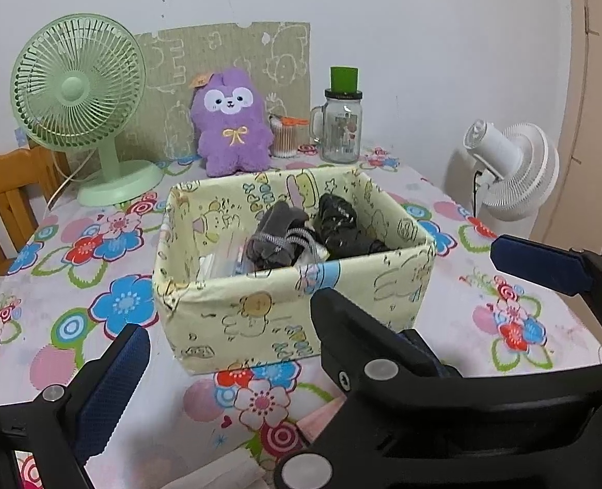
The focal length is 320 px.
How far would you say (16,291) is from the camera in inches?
11.00

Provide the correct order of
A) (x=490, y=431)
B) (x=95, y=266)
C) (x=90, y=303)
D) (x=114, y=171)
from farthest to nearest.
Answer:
(x=114, y=171) → (x=95, y=266) → (x=90, y=303) → (x=490, y=431)

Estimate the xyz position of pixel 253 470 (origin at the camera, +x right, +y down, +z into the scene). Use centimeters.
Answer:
(-2.5, 13.8, 15.7)

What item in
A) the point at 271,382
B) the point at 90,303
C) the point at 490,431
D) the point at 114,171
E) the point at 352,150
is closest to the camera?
the point at 490,431

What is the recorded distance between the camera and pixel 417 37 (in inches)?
24.70

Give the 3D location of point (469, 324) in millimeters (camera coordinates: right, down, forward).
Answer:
(168, 79, 278)

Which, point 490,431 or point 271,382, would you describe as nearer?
point 490,431

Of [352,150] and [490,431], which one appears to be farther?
[352,150]

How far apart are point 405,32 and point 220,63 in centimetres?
44.7

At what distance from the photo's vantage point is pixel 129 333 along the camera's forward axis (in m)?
0.10

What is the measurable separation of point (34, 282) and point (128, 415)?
0.25 meters

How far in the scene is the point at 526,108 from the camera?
83.5 cm

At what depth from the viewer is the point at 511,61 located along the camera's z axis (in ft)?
2.37

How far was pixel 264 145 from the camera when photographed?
1.834 ft

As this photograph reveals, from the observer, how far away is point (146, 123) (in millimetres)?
575

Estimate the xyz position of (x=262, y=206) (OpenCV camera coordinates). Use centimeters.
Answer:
(-3.9, -3.8, 31.9)

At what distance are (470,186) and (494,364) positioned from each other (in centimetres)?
85.3

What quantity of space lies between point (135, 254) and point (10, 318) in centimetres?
18.6

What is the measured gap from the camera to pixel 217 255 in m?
0.29

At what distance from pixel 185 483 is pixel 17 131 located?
0.75 meters

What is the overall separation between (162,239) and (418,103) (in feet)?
2.48

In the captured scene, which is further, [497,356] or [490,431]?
[497,356]

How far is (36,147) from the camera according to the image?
1.537 ft
